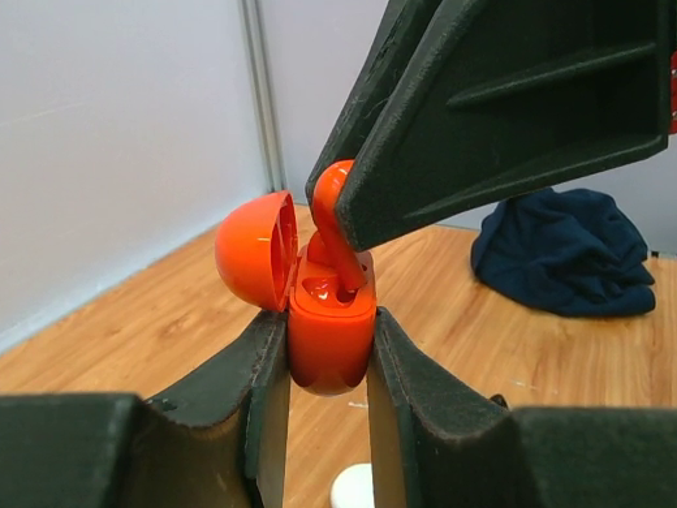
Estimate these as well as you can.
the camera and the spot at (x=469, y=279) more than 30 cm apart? Yes
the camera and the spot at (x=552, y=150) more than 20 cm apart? No
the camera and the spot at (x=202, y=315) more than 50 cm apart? Yes
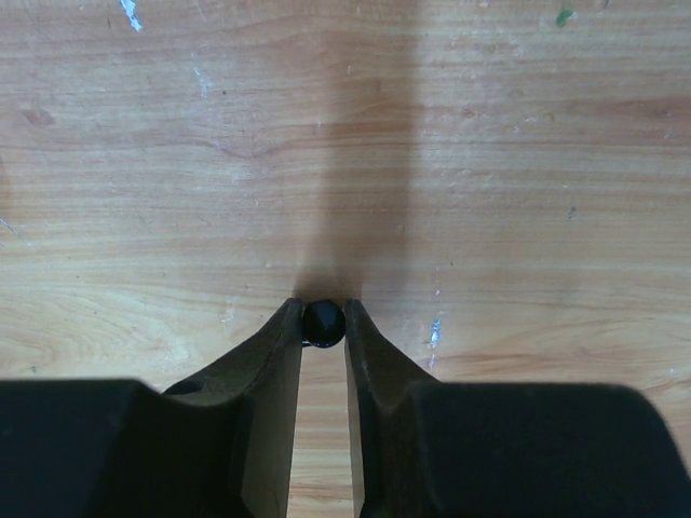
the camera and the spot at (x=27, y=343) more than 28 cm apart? No
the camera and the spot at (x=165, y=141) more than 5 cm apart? Yes
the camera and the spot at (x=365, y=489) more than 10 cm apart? No
